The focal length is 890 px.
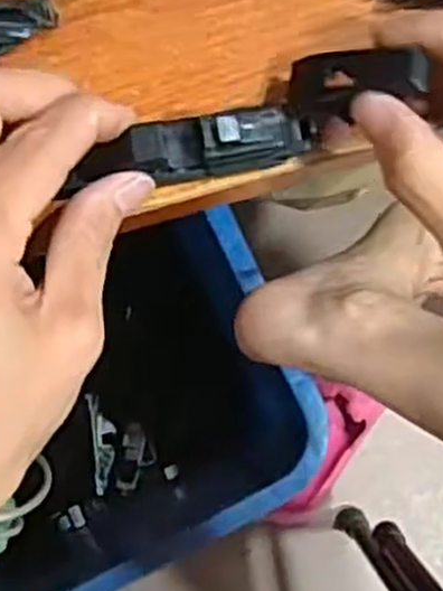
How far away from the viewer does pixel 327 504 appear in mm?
861

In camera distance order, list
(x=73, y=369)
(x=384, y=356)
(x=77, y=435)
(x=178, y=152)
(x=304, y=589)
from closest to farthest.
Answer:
(x=73, y=369), (x=178, y=152), (x=384, y=356), (x=77, y=435), (x=304, y=589)

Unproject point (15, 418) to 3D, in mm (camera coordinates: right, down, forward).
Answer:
(-52, 31, 229)

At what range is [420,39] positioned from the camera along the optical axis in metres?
0.249

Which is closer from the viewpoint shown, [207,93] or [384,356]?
[207,93]

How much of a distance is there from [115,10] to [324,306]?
266 mm

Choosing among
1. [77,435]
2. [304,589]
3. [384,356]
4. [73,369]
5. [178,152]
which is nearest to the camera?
[73,369]

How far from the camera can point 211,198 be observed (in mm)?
278

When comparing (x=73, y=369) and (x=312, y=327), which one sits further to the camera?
(x=312, y=327)

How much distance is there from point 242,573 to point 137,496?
18.3 cm

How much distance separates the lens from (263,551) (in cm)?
86.1

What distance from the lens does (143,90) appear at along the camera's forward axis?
276 mm

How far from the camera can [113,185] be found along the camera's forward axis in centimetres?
25.6

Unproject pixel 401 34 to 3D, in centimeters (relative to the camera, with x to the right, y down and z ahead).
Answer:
(5.2, -7.5, 25.2)

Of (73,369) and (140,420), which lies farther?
(140,420)

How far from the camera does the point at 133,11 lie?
0.910 ft

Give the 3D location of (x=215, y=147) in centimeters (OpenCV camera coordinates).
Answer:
(-0.2, -4.3, 25.9)

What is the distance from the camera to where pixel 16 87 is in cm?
24.1

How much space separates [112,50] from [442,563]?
28.28 inches

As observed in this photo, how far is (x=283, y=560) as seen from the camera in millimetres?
856

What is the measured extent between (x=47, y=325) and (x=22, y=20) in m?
0.094

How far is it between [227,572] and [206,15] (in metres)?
0.680

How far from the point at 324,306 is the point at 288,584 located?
44.2 cm
